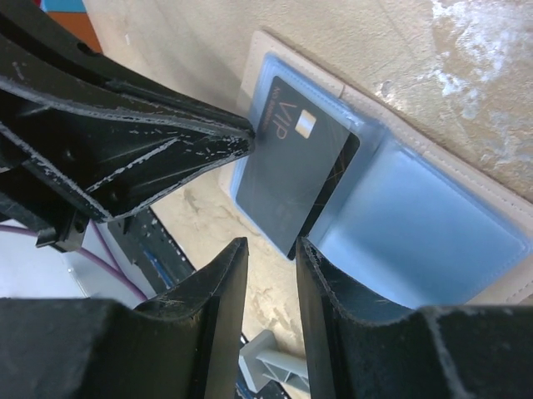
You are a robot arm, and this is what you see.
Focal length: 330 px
Question: Determine how far the end effector tips are from the black credit card @ (302,155). Give it in centimeters. Answer in a sentence.
Answer: Right now, the black credit card @ (302,155) is 4.4 cm from the gripper tips.

